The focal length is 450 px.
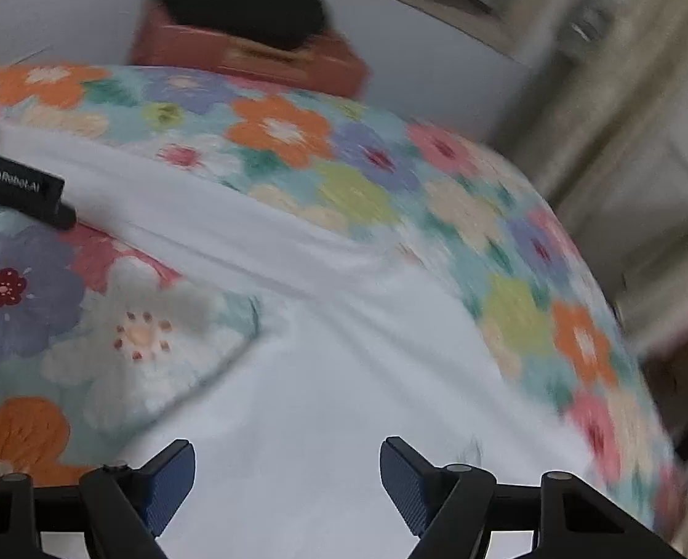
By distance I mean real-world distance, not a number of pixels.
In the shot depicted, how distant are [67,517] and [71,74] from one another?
665 mm

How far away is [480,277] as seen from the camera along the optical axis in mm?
628

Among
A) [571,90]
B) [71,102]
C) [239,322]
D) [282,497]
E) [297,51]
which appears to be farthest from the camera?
[571,90]

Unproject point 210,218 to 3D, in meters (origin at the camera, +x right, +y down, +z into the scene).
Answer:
(-0.138, -0.067, 0.461)

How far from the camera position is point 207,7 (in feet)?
2.216

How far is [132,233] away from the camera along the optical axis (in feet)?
1.337

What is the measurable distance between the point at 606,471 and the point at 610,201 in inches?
45.57

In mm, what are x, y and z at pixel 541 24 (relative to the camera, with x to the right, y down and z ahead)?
(653, -827, 1191)

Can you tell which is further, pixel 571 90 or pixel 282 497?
pixel 571 90

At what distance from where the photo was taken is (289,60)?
75.5 centimetres

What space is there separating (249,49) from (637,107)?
45.42 inches

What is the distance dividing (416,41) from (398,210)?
0.787 metres

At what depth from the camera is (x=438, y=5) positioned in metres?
1.062

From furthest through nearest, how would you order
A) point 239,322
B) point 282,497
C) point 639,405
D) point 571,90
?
point 571,90, point 639,405, point 239,322, point 282,497

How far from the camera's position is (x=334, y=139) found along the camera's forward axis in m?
0.672

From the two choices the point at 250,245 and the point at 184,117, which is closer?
the point at 250,245

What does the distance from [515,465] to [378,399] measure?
0.178 metres

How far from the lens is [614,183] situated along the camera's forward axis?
4.407 feet

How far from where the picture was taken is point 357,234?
0.554 meters

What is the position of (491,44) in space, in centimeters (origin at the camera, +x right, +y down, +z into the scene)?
(47.2, -73.3, 122.2)

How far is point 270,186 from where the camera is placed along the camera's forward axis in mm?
535

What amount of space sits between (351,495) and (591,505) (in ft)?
1.007

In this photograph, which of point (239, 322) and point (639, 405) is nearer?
point (239, 322)
